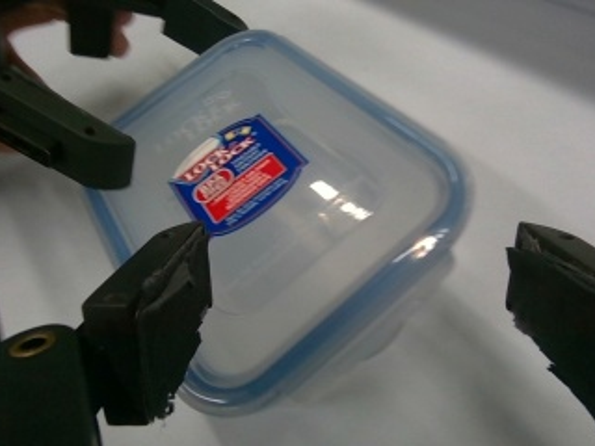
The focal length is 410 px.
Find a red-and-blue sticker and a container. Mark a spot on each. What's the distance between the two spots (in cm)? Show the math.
Red-and-blue sticker: pixel (237, 175), depth ≈ 12.1 cm
Container: pixel (320, 186), depth ≈ 11.2 cm
Gap across the image ≈ 2.6 cm
Depth gap = 12.1 - 11.2 = 0.9 cm
Total distance = √(gap across the image² + depth gap²) = √(2.6² + 0.9²) = 2.8 cm
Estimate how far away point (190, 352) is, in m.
0.08
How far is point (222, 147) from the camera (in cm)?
12.8
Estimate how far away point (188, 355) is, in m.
0.08
